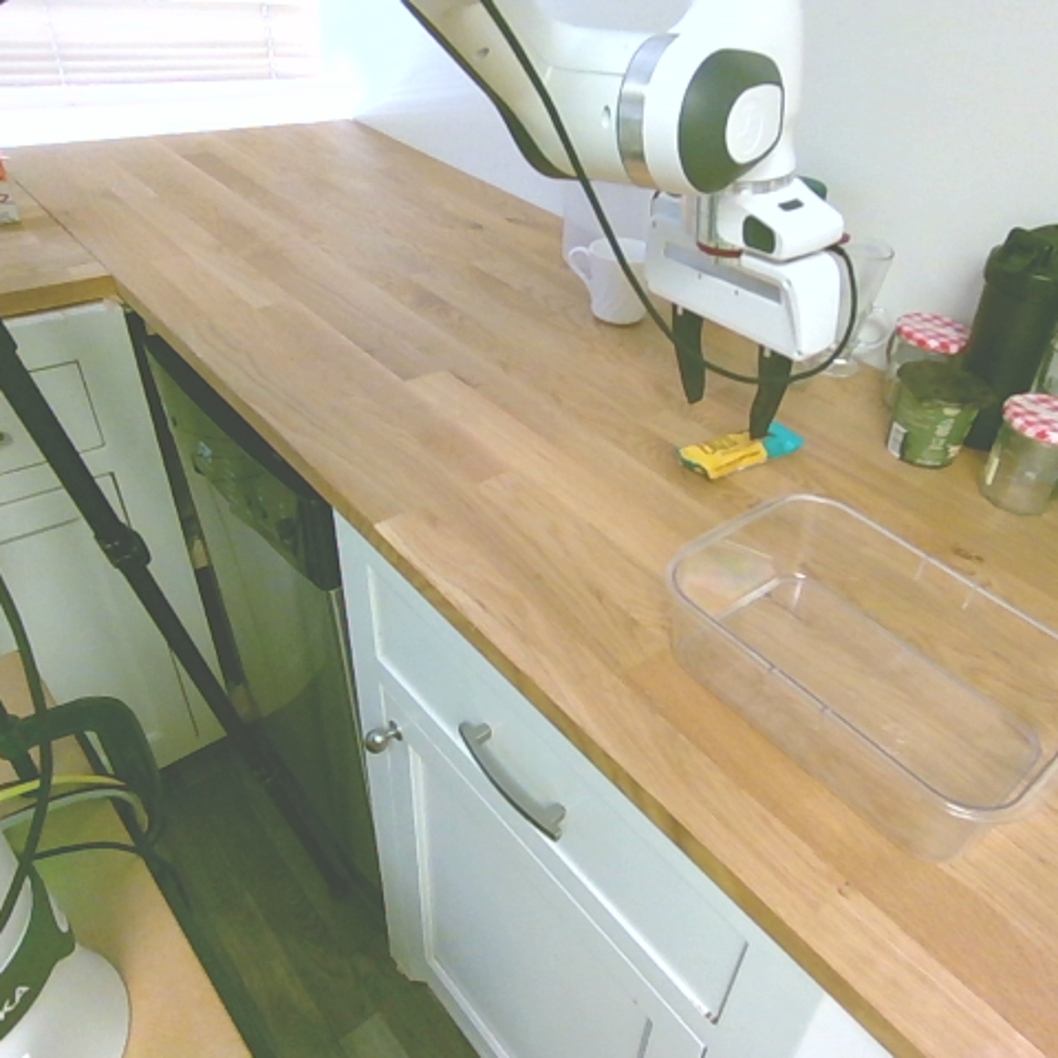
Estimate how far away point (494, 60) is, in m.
0.52
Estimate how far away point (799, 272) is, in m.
0.62
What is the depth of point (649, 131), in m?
0.54
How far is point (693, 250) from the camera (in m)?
0.72
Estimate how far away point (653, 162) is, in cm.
54.8
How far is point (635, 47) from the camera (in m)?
0.54
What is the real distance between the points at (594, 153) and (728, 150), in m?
0.09
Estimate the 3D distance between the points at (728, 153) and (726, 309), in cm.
17.8
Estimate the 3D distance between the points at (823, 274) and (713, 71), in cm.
17.4
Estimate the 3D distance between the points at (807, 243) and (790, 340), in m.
0.07
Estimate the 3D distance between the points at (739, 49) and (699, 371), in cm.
30.5
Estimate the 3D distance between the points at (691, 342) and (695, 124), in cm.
26.5
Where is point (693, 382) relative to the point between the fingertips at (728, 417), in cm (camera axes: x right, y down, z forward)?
-3.2, -3.4, 0.9
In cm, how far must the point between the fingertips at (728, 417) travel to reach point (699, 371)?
5.1
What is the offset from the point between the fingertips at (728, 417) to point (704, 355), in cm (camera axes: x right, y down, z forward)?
-2.2, -5.7, 0.1
